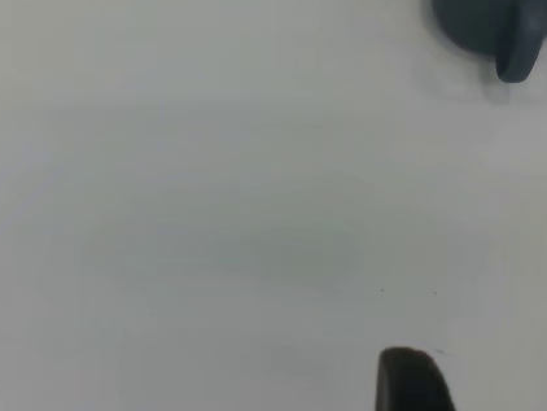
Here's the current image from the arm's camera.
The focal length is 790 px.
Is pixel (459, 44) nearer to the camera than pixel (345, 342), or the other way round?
pixel (345, 342)
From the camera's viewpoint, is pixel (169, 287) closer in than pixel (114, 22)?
Yes
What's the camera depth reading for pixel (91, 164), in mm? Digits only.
536
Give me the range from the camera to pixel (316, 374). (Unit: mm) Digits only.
471
